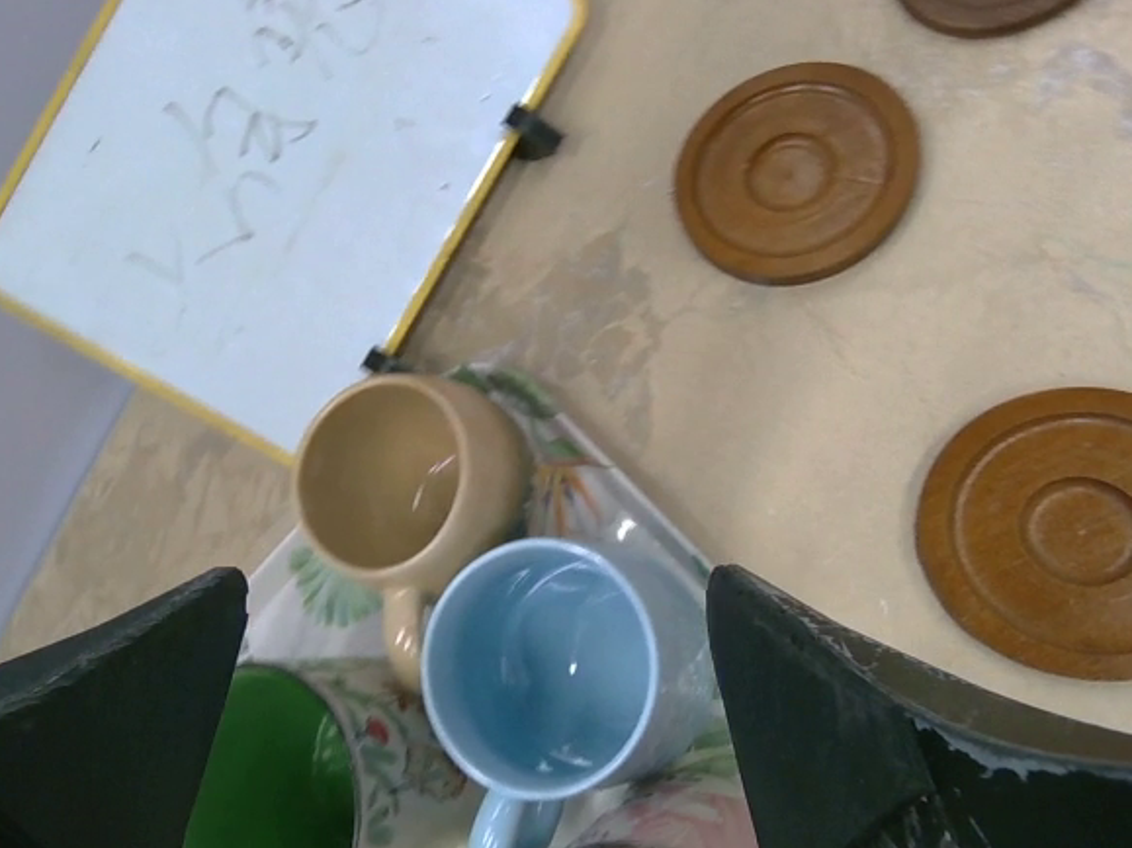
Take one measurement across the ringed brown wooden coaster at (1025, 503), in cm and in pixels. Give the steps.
True size ~ 10.2 cm
Edge pixels: (1024, 397), (1024, 663)
Apparent size = 663 - 397 = 266 px
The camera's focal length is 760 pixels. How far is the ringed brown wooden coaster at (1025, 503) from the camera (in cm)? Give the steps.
Depth = focal length * true size / apparent size = 760 * 10.2 / 266 = 29.1 cm
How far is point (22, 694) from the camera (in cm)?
8.4
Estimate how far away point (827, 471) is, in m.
0.329
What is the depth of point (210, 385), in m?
0.398
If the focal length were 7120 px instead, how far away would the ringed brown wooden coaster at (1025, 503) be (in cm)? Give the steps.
Depth = focal length * true size / apparent size = 7120 * 10.2 / 266 = 273.0 cm
